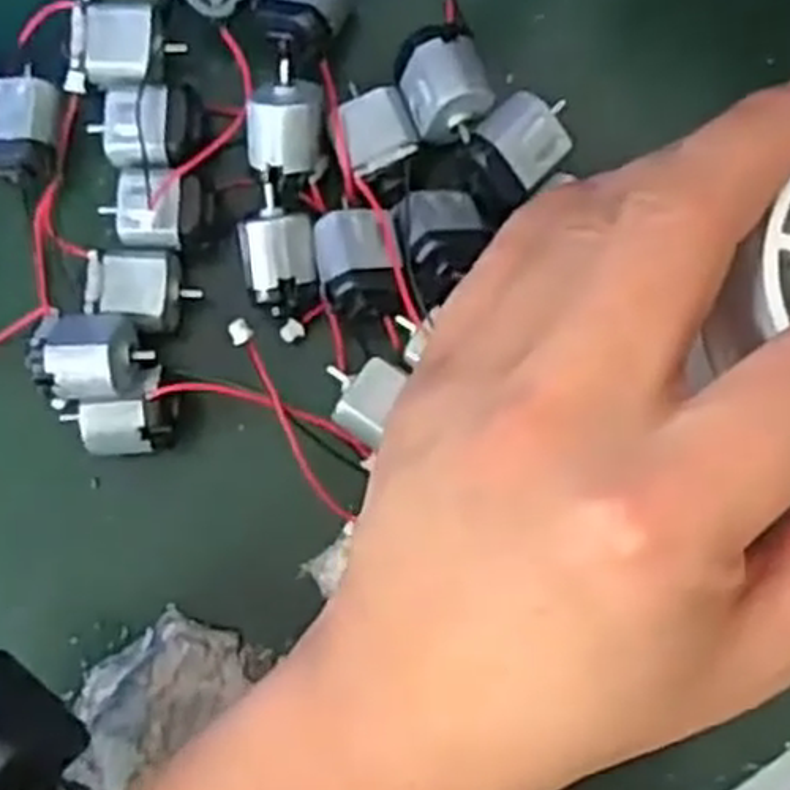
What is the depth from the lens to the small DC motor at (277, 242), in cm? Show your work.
Edge pixels: (270, 181), (283, 318)
Actual size across the line of sight ≈ 3.2 cm
Apparent size = sqrt((283 - 270)^2 + (318 - 181)^2) = 138 px
Focal length ≈ 1100 px
Distance = focal length * actual size / apparent size = 1100 * 3.2 / 138 = 25.5 cm
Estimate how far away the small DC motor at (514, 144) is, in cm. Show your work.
Edge pixels: (474, 192), (559, 111)
Actual size across the line of sight ≈ 2.7 cm
Apparent size = sqrt((559 - 474)^2 + (192 - 111)^2) = 117 px
Distance = focal length * actual size / apparent size = 1100 * 2.7 / 117 = 25.4 cm
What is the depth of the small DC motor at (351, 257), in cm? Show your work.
Edge pixels: (342, 209), (364, 318)
Actual size across the line of sight ≈ 2.5 cm
Apparent size = sqrt((364 - 342)^2 + (318 - 209)^2) = 111 px
Distance = focal length * actual size / apparent size = 1100 * 2.5 / 111 = 24.8 cm
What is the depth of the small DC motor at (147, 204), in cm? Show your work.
Edge pixels: (100, 211), (205, 211)
Actual size across the line of sight ≈ 2.5 cm
Apparent size = 205 - 100 = 105 px
Distance = focal length * actual size / apparent size = 1100 * 2.5 / 105 = 26.2 cm
